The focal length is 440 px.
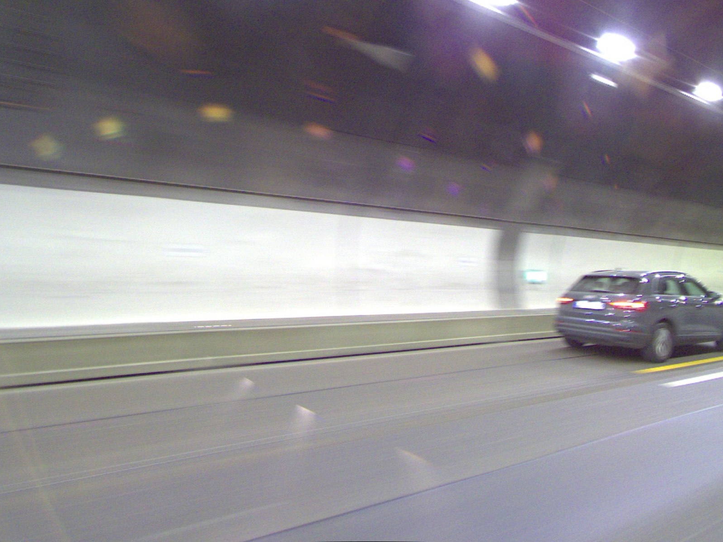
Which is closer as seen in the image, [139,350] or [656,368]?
[139,350]

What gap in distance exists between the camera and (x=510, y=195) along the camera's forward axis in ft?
52.9

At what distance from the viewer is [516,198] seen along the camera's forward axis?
1632 cm

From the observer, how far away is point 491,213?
1616cm

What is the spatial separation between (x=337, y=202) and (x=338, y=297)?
9.07 ft

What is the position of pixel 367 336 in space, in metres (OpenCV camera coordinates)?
(0.10, 1.11, 7.82)

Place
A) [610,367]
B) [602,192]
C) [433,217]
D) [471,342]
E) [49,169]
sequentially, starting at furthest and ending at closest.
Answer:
[602,192] → [433,217] → [49,169] → [471,342] → [610,367]

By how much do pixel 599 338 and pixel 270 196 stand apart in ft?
28.5

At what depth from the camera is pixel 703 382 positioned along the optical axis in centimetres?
614

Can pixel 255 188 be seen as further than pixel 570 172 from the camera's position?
No

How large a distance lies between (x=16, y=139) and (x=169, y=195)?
3.02m

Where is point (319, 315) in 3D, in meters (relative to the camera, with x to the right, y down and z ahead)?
(-1.22, 1.23, 13.05)

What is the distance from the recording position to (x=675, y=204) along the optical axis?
20974mm

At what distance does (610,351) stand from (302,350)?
190 inches

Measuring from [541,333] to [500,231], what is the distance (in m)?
10.2

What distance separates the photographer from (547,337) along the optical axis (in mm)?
7065

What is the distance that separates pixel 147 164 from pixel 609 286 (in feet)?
32.8

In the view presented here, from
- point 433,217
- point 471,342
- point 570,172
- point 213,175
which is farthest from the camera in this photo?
point 570,172

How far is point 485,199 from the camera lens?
1571 centimetres

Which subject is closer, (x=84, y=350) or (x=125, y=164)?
(x=84, y=350)

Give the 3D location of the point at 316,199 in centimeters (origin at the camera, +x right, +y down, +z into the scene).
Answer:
(-128, -198, 1285)

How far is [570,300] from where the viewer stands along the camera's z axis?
6973 millimetres

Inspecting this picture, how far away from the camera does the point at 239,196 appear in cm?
1182
